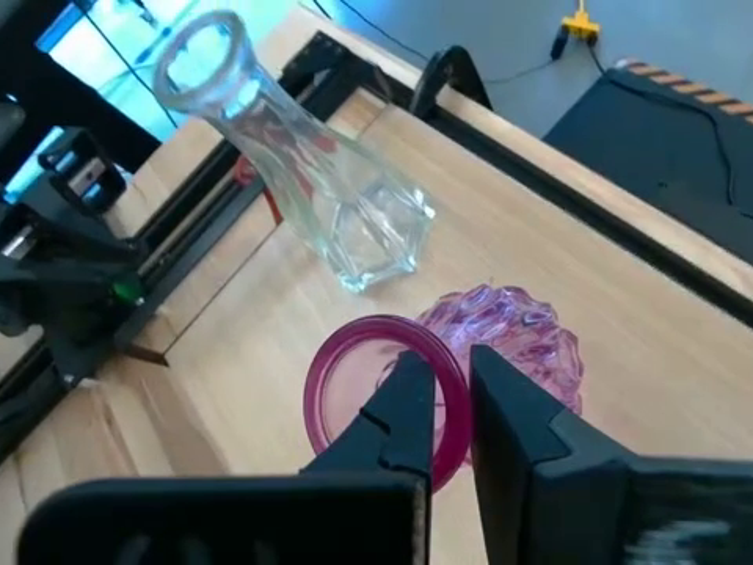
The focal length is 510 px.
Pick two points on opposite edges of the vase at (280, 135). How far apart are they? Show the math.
True size ≈ 13.5 cm
Opposite edges: (178, 33), (414, 269)
Size in the image = √((414 - 178)² + (269 - 33)²) = 334 px
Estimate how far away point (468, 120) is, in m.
0.440
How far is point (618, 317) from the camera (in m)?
0.200
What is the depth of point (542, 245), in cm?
22.5
